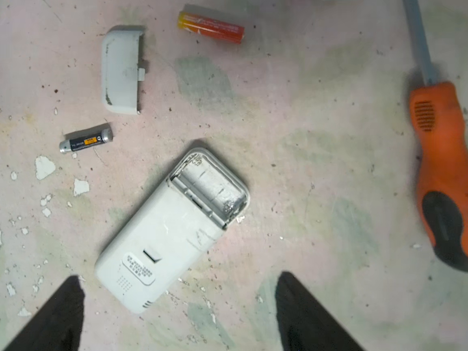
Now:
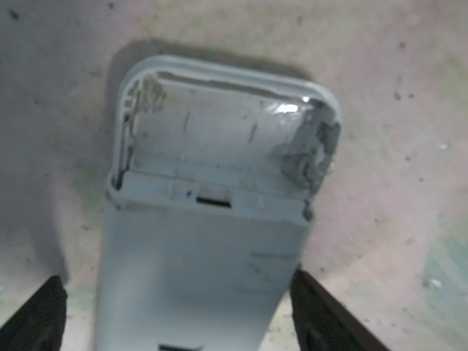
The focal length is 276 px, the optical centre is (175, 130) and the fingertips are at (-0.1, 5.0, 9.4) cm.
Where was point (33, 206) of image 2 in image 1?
[129, 167]
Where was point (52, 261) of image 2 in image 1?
[119, 193]
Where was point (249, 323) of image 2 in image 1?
[183, 259]
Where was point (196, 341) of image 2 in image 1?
[159, 255]
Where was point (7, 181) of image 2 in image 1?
[127, 153]
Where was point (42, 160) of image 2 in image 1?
[145, 154]
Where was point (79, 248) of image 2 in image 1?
[133, 194]
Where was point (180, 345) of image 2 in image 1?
[152, 255]
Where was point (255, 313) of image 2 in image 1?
[188, 256]
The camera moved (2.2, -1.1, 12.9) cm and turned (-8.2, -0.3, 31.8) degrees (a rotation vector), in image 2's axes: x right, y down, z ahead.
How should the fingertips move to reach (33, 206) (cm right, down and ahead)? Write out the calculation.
Same point in image 1: (129, 167)
Lens distortion: small
With the camera's turn undone = (129, 167) rotated by (8.2, 0.3, -31.8) degrees = (146, 147)
Disparity in x = 146 - 33 = 113 px
Pixels from centre = 146 - 175 = -29 px
Depth = (focal length × move right - pixels from centre × move ahead) / disparity = (276 × 2.2 - (-29) × 12.9) / 113 = (607.2 - (-374.1)) / 113 = 981.3 / 113 = 8.7 cm
Right of the camera ≈ -4.5 cm
Down from the camera ≈ 2.2 cm
Offset = (right, down, depth) - fingertips = (-4.5, 2.2, 8.7) - (-0.1, 5.0, 9.4) = (-4.4, -2.8, -0.7) cm
Between the fingers? no
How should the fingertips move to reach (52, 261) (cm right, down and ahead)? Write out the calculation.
Same point in image 1: (119, 193)
Lens distortion: small
With the camera's turn undone = (119, 193) rotated by (8.2, 0.3, -31.8) degrees = (152, 173)
Disparity in x = 152 - 52 = 100 px
Pixels from centre = 152 - 175 = -23 px
Depth = (focal length × move right - pixels from centre × move ahead) / disparity = (276 × 2.2 - (-23) × 12.9) / 100 = (607.2 - (-296.7)) / 100 = 903.9 / 100 = 9.0 cm
Right of the camera ≈ -4.0 cm
Down from the camera ≈ 4.0 cm
Offset = (right, down, depth) - fingertips = (-4.0, 4.0, 9.0) - (-0.1, 5.0, 9.4) = (-3.9, -1.0, -0.4) cm
Between the fingers? maybe
